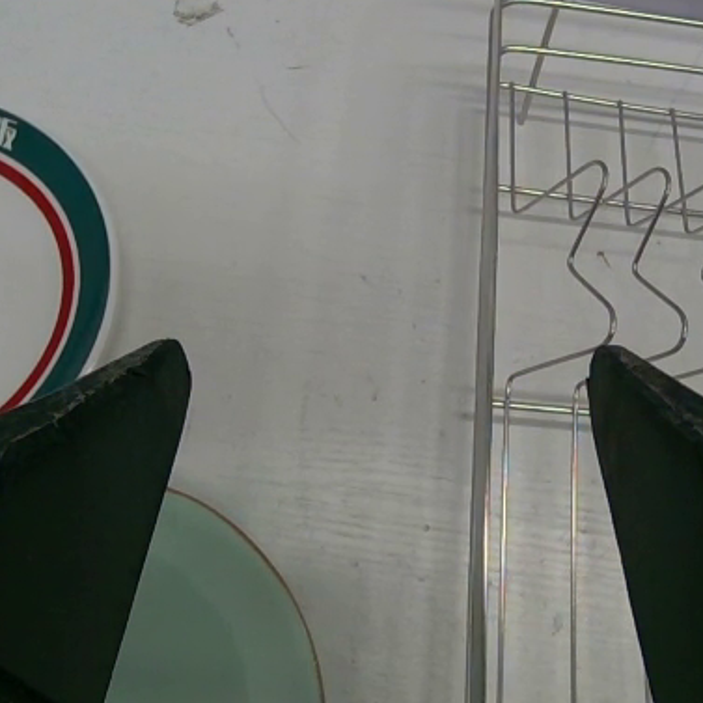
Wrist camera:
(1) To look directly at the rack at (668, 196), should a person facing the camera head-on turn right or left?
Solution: left
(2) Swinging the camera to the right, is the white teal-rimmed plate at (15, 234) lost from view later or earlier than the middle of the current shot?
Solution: earlier
